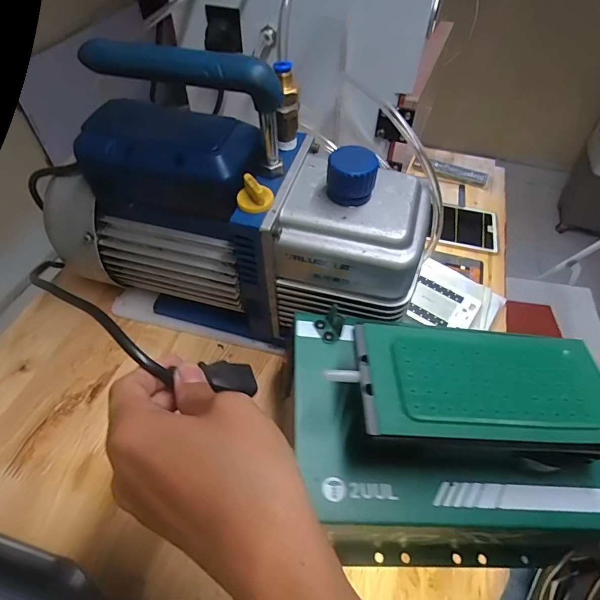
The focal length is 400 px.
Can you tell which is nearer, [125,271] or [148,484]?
[148,484]

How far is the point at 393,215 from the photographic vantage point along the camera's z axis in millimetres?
295

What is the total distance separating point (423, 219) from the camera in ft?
1.001

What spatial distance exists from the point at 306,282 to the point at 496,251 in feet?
2.411

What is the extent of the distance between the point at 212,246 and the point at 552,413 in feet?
0.879

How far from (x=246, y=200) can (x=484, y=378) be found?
0.198 meters

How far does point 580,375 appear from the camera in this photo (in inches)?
10.57

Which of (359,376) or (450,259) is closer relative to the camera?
(359,376)

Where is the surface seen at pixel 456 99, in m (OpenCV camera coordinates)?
(0.596, -0.762, 1.537)

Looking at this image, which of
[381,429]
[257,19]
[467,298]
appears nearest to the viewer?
[381,429]

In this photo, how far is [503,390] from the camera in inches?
10.03

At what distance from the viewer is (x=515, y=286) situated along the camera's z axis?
120.0 centimetres

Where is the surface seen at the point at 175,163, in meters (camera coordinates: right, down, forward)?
(-0.089, -0.098, 0.290)

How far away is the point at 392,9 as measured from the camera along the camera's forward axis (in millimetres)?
561

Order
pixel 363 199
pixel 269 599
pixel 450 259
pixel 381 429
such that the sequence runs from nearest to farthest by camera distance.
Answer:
pixel 269 599 < pixel 381 429 < pixel 363 199 < pixel 450 259

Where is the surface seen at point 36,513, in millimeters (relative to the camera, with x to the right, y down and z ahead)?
(-197, 160, 302)

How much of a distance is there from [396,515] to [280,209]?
21.0 cm

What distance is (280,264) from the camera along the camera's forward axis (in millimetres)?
315

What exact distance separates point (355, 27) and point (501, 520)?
0.648 metres

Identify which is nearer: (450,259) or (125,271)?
(125,271)

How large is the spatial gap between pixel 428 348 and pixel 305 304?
0.115 meters

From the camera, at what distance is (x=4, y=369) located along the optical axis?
376 millimetres

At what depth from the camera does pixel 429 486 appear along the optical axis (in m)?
0.251
